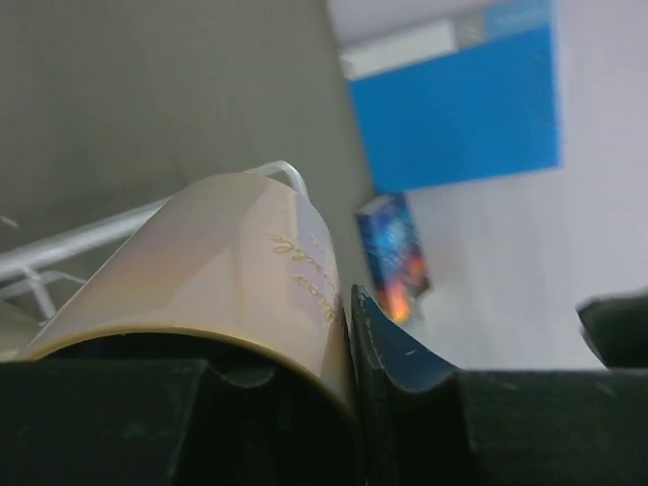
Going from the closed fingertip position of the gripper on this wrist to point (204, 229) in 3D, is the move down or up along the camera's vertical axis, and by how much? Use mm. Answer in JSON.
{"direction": "up", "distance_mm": 23}

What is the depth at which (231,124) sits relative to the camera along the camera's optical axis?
438mm

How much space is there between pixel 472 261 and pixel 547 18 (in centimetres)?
39.7

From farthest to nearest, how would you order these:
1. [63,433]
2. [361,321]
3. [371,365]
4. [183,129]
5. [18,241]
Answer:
[183,129]
[18,241]
[361,321]
[371,365]
[63,433]

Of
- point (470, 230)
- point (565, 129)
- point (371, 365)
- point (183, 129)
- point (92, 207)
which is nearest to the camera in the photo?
point (371, 365)

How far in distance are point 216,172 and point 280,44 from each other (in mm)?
221

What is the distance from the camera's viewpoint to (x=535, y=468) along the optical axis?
0.093 ft

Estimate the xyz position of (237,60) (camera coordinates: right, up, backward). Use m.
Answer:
(-0.105, 0.211, -0.451)

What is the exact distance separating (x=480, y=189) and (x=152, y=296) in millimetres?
667

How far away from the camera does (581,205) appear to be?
1.973 ft

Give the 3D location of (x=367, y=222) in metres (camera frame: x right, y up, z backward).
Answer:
(0.061, 0.035, -0.643)

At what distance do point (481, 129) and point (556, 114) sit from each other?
0.101 m

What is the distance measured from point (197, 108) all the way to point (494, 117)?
1.401 feet

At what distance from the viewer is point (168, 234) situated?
10.2cm

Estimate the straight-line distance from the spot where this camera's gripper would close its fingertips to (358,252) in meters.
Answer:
0.502

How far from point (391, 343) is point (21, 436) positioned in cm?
7.0

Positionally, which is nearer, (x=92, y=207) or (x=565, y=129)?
(x=92, y=207)

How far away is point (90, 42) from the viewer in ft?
1.045

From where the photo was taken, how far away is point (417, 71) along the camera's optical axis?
60.7 centimetres

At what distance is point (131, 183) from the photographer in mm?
340

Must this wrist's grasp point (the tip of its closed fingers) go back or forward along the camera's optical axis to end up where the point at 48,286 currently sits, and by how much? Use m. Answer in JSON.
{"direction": "forward", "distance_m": 0.134}

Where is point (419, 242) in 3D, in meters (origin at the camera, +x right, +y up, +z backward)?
(0.176, 0.002, -0.770)

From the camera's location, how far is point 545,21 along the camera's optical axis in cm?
52.0

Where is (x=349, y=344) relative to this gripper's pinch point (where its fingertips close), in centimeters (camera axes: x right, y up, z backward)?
(0.5, -0.9, 4.0)

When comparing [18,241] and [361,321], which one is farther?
[18,241]

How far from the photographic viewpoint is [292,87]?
1.740ft

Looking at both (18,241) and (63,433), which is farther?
(18,241)
